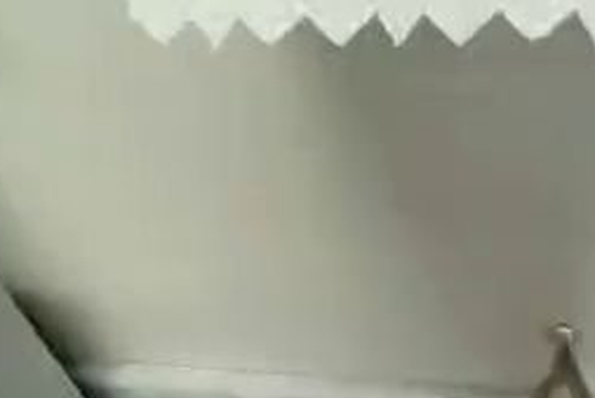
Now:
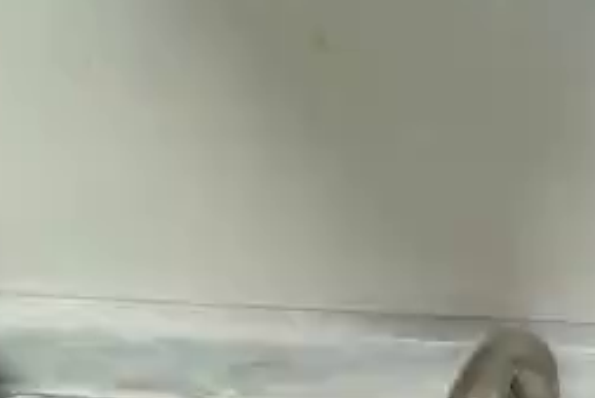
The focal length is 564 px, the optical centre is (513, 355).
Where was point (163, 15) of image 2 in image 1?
[346, 172]
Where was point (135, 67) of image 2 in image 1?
[318, 202]
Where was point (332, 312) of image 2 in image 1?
[414, 382]
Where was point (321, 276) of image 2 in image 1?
[411, 352]
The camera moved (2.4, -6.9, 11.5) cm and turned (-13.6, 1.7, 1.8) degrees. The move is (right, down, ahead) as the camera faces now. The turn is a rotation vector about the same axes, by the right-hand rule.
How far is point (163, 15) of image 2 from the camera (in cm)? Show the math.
Same point in image 1: (346, 172)
Lens distortion: small
With the camera's turn undone = (346, 172) rotated by (13.6, -1.7, -1.8) degrees = (298, 12)
Disparity in x = 298 - 163 = 135 px
Pixels from centre = 298 - 513 = -215 px
Depth = (focal length * move right - pixels from centre * move ahead) / disparity = (564 * 2.4 - (-215) * 11.5) / 135 = (1353.6 - (-2472.5)) / 135 = 3826.1 / 135 = 28.3 cm
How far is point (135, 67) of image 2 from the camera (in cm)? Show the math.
Same point in image 1: (318, 202)
Lens distortion: small
With the camera's turn undone = (318, 202) rotated by (13.6, -1.7, -1.8) degrees = (271, 50)
Disparity in x = 271 - 135 = 136 px
Pixels from centre = 271 - 513 = -242 px
Depth = (focal length * move right - pixels from centre * move ahead) / disparity = (564 * 2.4 - (-242) * 11.5) / 136 = (1353.6 - (-2783)) / 136 = 4136.6 / 136 = 30.4 cm
